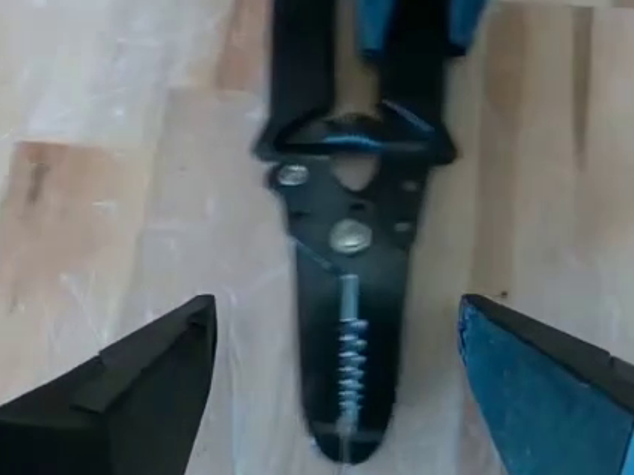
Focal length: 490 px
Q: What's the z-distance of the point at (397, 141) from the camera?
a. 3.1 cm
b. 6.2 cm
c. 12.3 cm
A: c.
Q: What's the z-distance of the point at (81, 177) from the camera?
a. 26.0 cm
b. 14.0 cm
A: b.
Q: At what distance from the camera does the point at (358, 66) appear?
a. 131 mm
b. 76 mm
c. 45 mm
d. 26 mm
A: a.
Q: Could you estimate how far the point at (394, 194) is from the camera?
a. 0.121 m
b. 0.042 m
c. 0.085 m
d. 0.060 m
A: a.
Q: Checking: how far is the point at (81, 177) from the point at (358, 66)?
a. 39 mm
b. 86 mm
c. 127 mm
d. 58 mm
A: b.
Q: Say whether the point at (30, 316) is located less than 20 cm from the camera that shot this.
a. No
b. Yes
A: b.
